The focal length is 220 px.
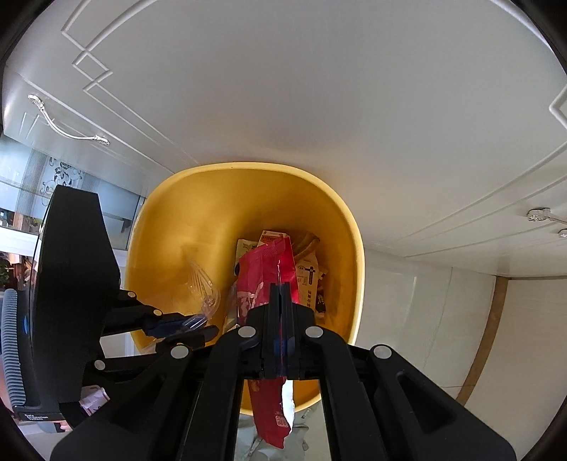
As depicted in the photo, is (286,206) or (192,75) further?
(286,206)

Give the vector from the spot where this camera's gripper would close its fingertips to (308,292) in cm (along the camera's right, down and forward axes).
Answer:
(3.6, 4.8, 17.6)

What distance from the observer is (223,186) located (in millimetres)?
206

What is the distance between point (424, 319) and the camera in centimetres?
52.2

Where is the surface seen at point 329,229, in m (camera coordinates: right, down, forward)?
(0.046, -0.004, 0.219)

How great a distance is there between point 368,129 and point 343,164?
4.8 centimetres

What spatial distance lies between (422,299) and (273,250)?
60.6 cm

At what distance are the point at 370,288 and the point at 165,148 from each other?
0.590m

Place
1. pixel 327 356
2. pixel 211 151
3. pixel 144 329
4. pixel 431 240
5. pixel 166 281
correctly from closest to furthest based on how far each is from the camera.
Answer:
pixel 327 356, pixel 144 329, pixel 211 151, pixel 166 281, pixel 431 240

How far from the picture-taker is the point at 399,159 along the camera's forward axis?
111 millimetres

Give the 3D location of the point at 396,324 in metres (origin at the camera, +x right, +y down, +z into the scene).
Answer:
(0.334, 0.270, 0.540)

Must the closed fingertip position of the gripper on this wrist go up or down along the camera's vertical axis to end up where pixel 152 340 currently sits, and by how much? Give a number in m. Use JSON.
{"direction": "down", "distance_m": 0.072}

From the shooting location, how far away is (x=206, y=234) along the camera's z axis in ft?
0.942

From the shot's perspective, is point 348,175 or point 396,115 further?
point 348,175

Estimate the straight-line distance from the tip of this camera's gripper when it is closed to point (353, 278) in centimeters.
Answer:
5.5

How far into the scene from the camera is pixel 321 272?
1.091 ft

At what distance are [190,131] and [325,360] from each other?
0.168 m

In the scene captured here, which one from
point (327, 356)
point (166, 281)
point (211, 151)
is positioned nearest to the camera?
point (327, 356)

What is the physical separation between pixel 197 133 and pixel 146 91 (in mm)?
57

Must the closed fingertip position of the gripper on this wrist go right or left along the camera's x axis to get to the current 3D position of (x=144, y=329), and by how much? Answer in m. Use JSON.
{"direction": "left", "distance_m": 0.102}

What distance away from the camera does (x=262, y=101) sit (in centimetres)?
9.5

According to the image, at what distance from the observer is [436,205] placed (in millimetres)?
150

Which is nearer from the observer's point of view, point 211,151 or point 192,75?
point 192,75

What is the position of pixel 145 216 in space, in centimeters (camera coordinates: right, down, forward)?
(-13.5, -1.7, 18.3)

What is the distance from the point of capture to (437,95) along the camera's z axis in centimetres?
5.4

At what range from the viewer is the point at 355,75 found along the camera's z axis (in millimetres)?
63

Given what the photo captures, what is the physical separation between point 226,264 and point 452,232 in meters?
0.334
